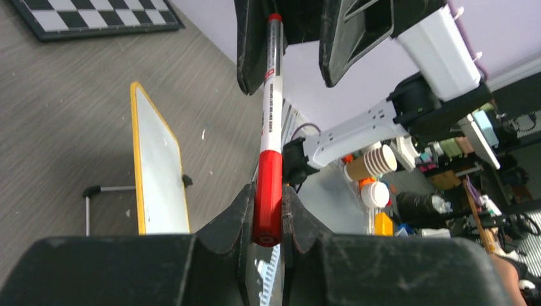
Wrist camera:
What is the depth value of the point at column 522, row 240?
112.7 inches
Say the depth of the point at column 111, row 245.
1.3 inches
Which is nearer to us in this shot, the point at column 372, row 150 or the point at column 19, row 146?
The point at column 19, row 146
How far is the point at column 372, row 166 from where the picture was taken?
36.3 inches
